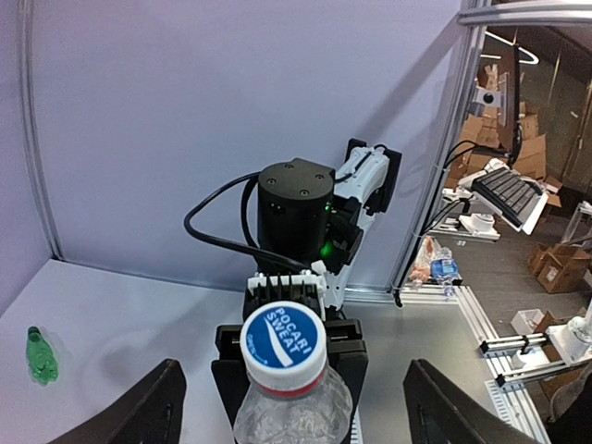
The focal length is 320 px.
Q: Can I get the width of the cap @ <282, 335>?
A: Approx. 2.8 centimetres
Q: Which of the two, the green bottle @ <40, 355> or the cap @ <282, 335>, is further from the camera?
A: The green bottle
Q: Straight-line distance, the green bottle @ <40, 355> to the cap @ <282, 335>?
A: Approx. 63.0 centimetres
